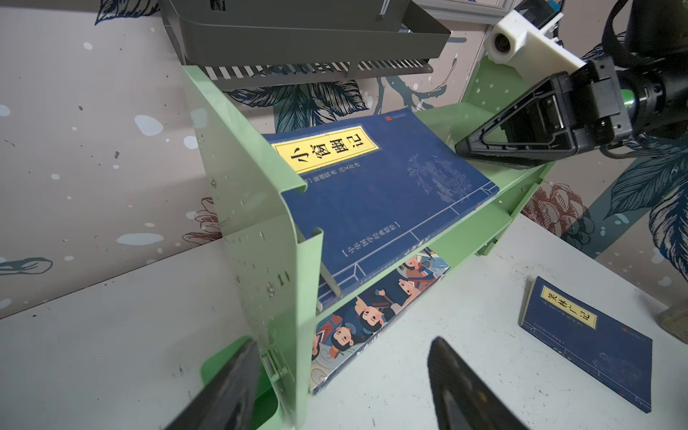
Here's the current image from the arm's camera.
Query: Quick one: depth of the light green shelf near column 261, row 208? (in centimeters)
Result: 12.1cm
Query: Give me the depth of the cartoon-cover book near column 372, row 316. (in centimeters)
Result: 28.0cm
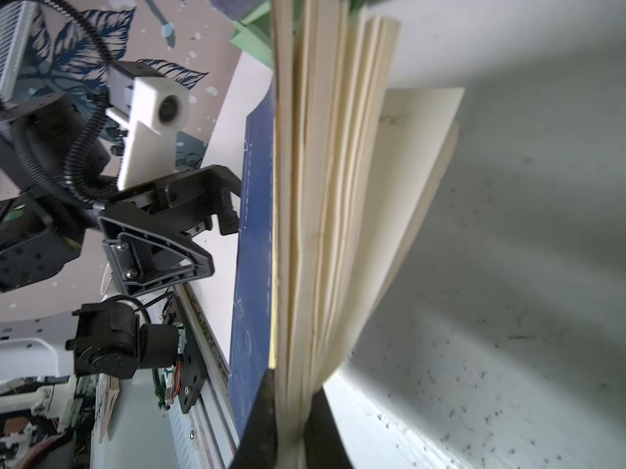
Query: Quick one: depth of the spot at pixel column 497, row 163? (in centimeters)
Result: 18.1cm
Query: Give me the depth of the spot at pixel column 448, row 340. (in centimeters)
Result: 17.8cm
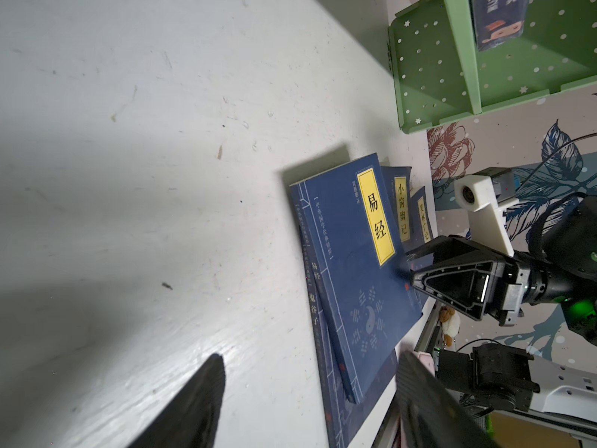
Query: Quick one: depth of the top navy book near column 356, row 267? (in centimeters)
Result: 22.7cm
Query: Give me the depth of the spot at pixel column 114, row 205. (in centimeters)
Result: 10.6cm
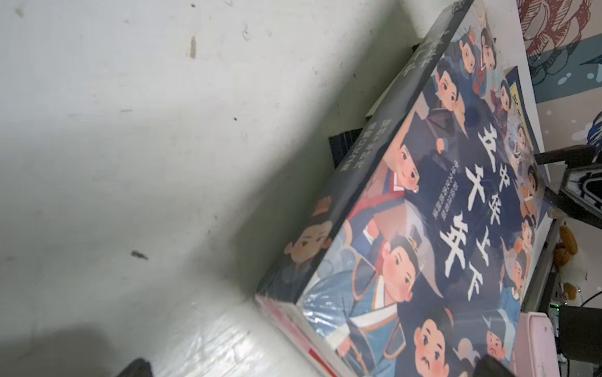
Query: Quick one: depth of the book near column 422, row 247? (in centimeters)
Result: 16.6cm
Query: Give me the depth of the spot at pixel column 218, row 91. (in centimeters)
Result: 13.7cm
